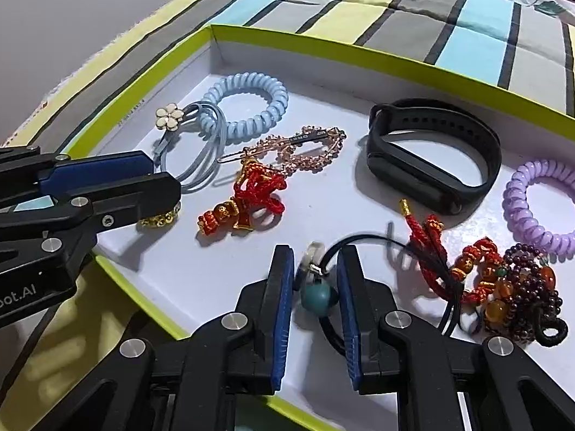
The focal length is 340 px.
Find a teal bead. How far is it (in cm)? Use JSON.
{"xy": [319, 297], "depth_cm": 11.2}
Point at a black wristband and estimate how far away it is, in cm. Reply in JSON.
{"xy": [391, 164], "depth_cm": 13.9}
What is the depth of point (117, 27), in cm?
103.2
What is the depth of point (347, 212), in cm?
14.5
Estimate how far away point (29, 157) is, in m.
0.12
